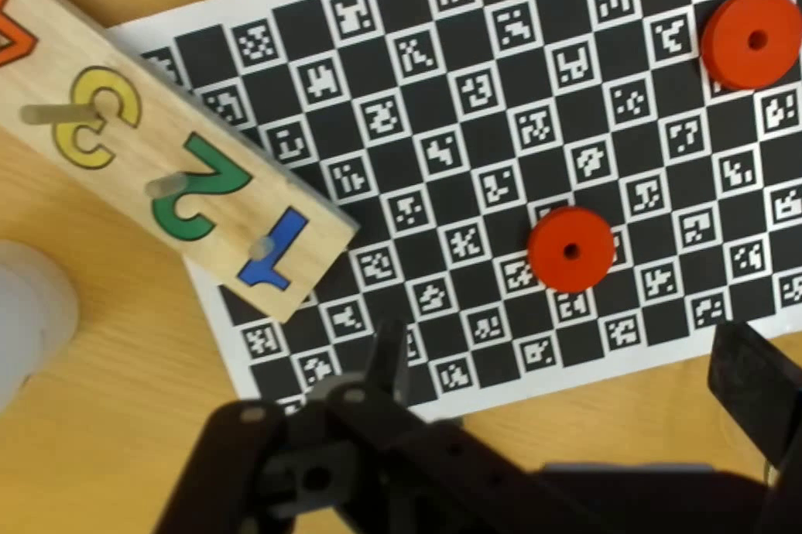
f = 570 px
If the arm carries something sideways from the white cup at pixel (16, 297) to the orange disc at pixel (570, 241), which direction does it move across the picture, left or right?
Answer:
Right.
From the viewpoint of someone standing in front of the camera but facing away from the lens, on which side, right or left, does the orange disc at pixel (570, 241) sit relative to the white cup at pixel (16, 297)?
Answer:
Right.
